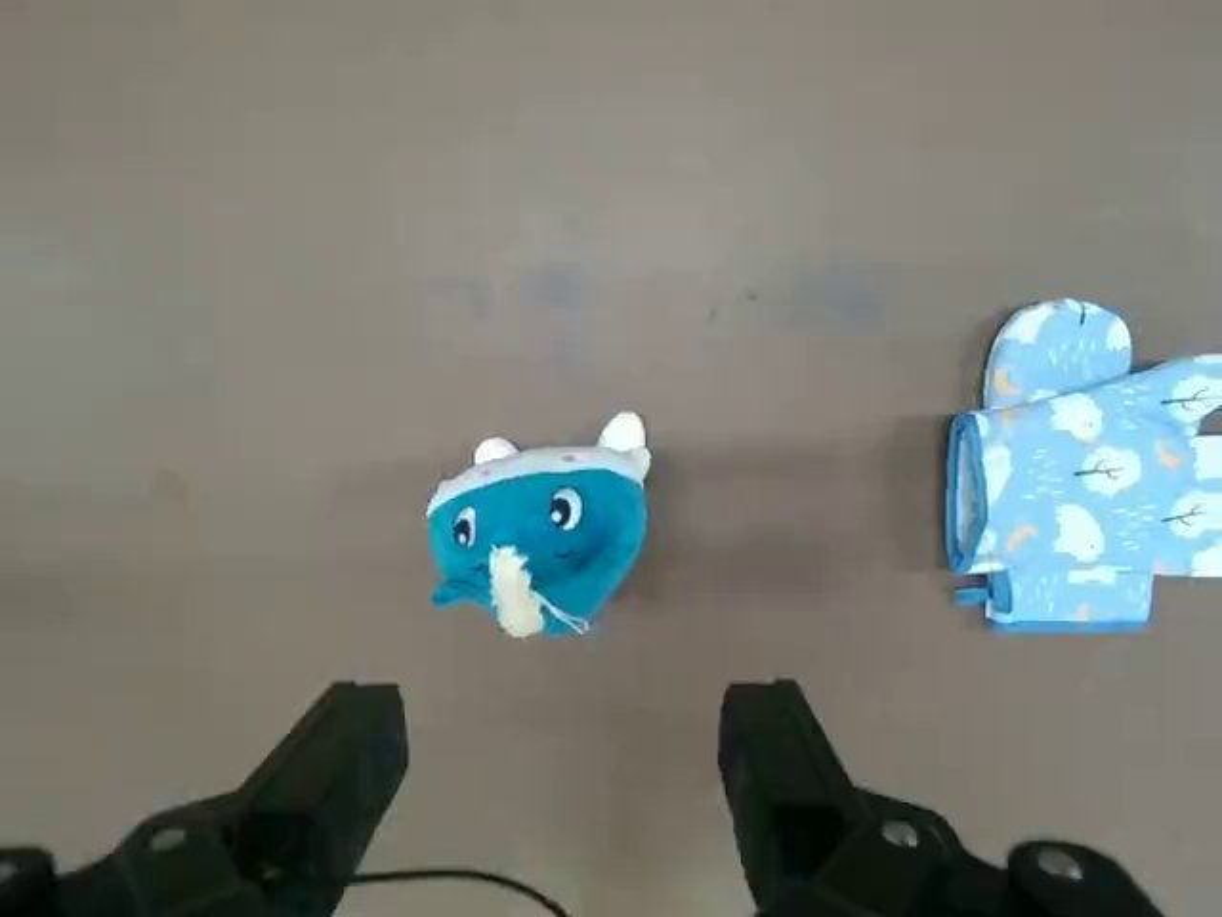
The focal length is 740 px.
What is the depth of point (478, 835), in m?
0.661
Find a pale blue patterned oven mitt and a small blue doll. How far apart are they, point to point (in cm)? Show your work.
Pale blue patterned oven mitt: at (1087, 493), depth ≈ 55.2 cm
Small blue doll: at (543, 533), depth ≈ 41.9 cm
Offset in the image plane ≈ 39.7 cm
Depth offset = 55.2 - 41.9 = 13.3 cm
Distance = √(offset in the image plane² + depth offset²) = √(39.7² + 13.3²) = 41.9 cm
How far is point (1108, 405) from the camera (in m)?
0.550
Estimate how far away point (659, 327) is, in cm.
57.9
